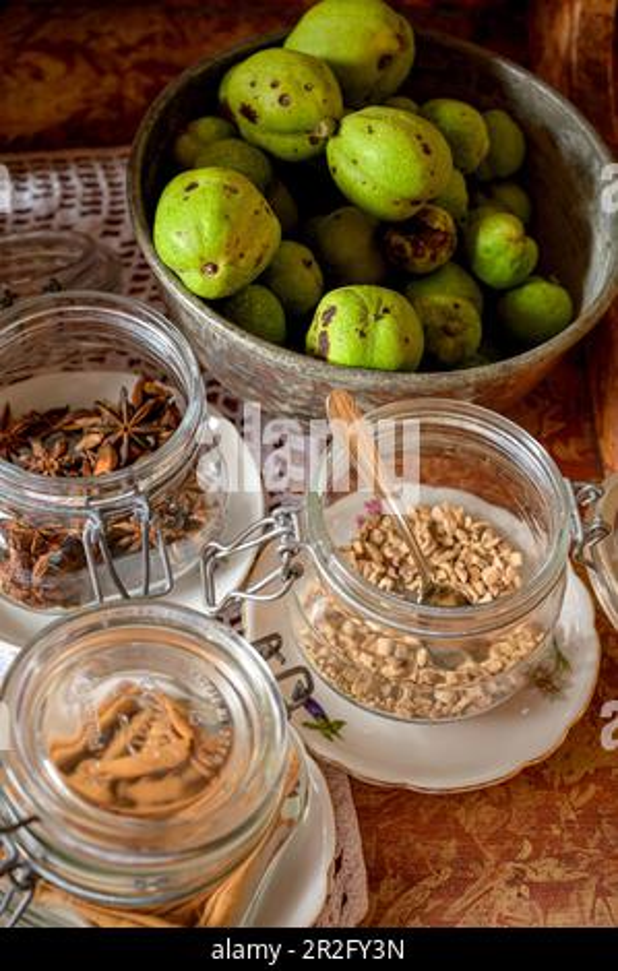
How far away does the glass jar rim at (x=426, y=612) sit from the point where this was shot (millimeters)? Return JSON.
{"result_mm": 764}

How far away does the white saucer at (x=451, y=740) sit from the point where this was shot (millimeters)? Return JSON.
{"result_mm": 818}

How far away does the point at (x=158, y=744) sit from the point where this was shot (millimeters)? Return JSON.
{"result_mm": 722}

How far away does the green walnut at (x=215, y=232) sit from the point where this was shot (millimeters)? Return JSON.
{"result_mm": 825}

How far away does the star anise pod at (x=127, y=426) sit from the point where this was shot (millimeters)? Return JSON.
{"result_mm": 860}

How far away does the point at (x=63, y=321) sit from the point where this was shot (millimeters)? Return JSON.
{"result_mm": 871}

